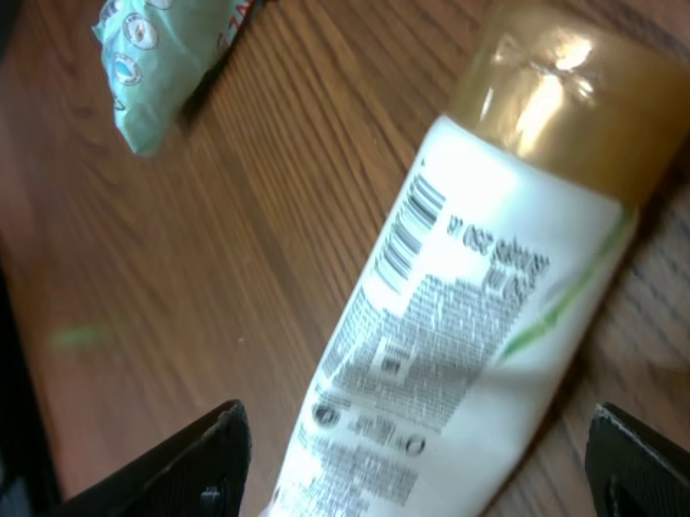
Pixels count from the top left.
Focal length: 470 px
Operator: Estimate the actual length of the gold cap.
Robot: Maybe 4.7 cm.
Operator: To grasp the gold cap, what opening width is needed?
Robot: 2.7 cm
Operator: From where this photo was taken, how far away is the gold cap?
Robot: It's 8.9 cm away.
